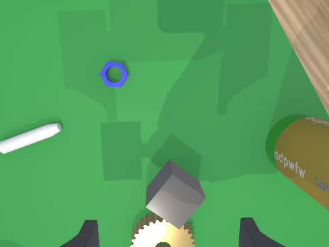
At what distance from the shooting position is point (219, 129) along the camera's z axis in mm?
194

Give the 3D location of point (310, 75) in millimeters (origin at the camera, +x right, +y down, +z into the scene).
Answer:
(106, -35, 189)

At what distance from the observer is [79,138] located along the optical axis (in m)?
0.19

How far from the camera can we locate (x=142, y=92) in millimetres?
185

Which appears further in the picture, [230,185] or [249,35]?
[230,185]

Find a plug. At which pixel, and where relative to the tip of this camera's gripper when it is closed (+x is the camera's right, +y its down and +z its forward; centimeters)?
[24, 139], offset (-9.6, -4.3, 5.3)

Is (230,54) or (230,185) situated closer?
(230,54)

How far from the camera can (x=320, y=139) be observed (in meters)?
0.14

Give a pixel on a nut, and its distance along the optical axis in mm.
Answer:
(106,77), 173 mm

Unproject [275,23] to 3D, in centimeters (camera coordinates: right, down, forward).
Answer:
(7.6, -6.9, 18.0)

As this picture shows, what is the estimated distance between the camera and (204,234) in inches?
8.30

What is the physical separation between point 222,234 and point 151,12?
0.578 feet

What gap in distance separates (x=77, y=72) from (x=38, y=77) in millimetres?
27

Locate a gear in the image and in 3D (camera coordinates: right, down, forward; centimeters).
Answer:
[160,232], at (-0.3, 8.1, 19.4)

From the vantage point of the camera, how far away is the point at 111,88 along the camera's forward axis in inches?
7.21

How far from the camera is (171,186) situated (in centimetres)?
17.0

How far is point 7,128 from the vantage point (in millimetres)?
185

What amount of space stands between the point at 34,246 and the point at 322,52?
25.9 centimetres

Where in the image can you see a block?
(174, 194)

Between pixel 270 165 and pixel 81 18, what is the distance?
172mm
